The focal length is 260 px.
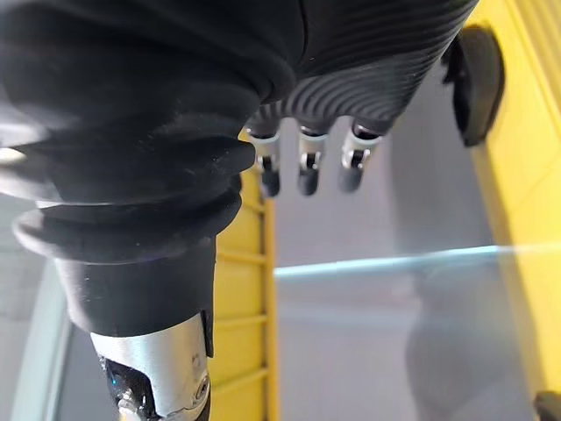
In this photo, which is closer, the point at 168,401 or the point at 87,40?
the point at 87,40

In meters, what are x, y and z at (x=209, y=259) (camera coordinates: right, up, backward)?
(-0.018, -0.010, -0.077)

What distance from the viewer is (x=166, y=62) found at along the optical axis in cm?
4.8

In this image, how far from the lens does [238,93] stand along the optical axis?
2.43 inches

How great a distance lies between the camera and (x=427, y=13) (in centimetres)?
6.7

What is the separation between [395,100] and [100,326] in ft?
0.38

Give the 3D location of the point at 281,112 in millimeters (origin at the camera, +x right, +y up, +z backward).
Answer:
(3, 43, -104)

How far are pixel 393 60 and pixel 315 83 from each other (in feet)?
0.07

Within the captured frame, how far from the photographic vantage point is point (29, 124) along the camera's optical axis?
1.73 inches

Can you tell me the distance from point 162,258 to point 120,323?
2.2cm

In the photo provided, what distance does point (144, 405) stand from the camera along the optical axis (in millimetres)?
81

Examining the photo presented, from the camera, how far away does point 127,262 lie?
0.198 ft

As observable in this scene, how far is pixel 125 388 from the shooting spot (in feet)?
0.26

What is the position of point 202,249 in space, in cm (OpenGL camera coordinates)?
(-1.9, -0.7, -7.2)

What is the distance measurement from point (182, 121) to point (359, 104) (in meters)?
0.07

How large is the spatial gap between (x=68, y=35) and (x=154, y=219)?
0.03 metres

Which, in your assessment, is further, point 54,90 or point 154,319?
point 154,319

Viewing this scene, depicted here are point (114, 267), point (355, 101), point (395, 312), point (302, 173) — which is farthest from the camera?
point (395, 312)

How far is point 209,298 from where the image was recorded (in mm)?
83

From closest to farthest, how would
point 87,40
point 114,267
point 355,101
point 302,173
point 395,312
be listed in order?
point 87,40, point 114,267, point 355,101, point 302,173, point 395,312

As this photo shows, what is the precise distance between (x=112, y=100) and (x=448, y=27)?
8.3 centimetres

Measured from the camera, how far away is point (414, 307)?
812 mm

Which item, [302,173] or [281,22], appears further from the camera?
[302,173]
